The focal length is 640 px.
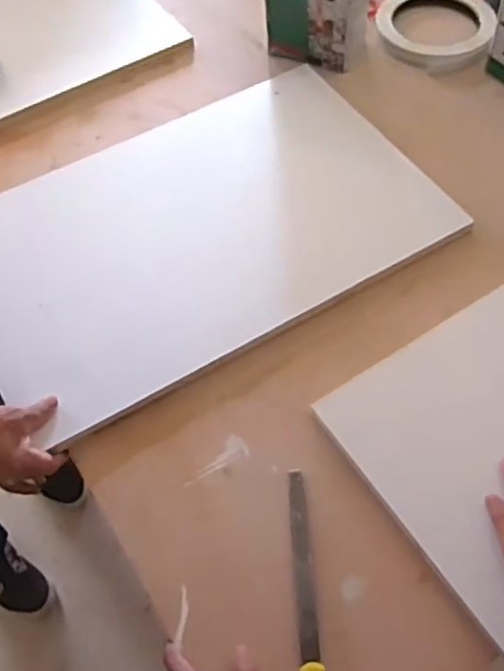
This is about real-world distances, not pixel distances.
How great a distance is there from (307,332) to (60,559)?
0.938m

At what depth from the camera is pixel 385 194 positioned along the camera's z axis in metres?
0.905

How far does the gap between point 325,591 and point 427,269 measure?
44.2cm

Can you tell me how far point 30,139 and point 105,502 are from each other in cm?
64.5

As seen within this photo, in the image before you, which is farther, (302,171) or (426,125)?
(426,125)

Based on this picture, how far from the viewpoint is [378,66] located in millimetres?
1126

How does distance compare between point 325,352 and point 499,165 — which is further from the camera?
point 499,165

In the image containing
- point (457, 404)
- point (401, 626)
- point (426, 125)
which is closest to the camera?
point (401, 626)

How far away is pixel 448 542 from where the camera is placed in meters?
0.657

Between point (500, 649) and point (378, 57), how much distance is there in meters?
0.952

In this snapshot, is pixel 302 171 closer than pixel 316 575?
No

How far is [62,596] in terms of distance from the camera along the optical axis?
1410 mm

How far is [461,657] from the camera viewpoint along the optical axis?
0.619 m

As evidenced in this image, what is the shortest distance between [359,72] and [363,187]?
0.327 metres

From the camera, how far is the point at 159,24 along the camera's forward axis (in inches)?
45.92

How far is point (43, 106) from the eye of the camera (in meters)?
1.092

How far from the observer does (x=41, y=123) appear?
1078mm

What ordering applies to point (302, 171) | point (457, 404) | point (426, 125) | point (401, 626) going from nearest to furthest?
1. point (401, 626)
2. point (457, 404)
3. point (302, 171)
4. point (426, 125)

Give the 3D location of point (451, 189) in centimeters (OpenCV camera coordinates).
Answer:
(34.0, -24.6, 107.6)

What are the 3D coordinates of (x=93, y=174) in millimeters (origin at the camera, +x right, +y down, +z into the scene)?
(-223, -226, 926)

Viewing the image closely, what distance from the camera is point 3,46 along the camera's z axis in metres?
1.166

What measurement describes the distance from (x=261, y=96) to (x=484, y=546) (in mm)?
755

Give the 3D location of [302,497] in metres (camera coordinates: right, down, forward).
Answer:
(0.058, 0.183, 0.707)
